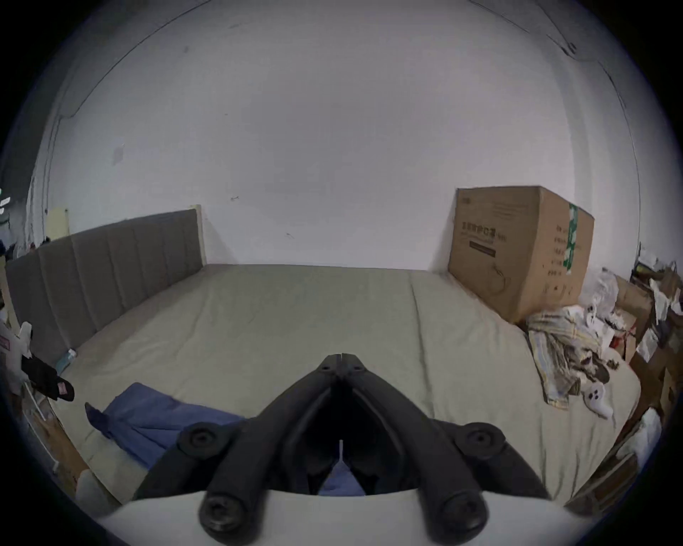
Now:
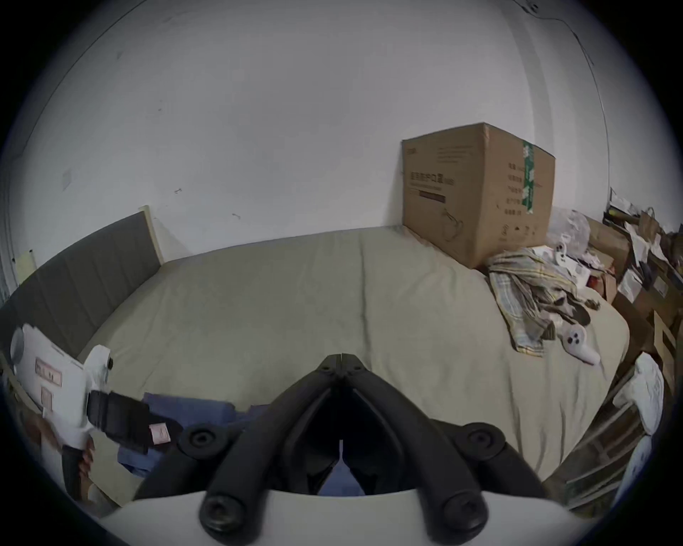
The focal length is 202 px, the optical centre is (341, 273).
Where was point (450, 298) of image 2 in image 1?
[494, 350]
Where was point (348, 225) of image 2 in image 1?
[397, 264]
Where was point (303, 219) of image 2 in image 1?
[354, 251]
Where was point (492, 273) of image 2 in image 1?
[531, 331]
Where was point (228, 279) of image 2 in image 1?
[279, 297]
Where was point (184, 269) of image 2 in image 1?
[229, 276]
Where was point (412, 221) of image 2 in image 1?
[459, 270]
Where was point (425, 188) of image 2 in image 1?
[476, 240]
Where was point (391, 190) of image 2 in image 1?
[441, 236]
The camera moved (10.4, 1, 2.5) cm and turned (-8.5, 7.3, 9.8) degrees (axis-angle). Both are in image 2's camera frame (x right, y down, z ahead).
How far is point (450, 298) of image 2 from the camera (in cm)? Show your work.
Same point in image 1: (494, 350)
Lens distortion: too large to triangulate
Depth ≈ 47.5 cm
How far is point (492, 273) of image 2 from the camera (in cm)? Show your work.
Same point in image 1: (531, 331)
Lens distortion: too large to triangulate
Depth ≈ 51.9 cm
